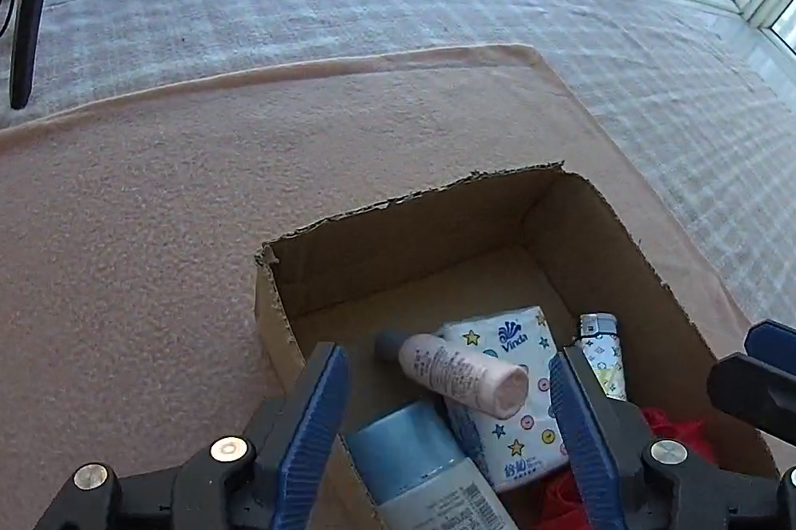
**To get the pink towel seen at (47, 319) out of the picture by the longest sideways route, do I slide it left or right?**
right

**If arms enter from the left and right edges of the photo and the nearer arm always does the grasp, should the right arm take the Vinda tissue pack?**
yes

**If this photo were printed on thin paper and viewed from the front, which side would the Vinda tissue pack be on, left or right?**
right

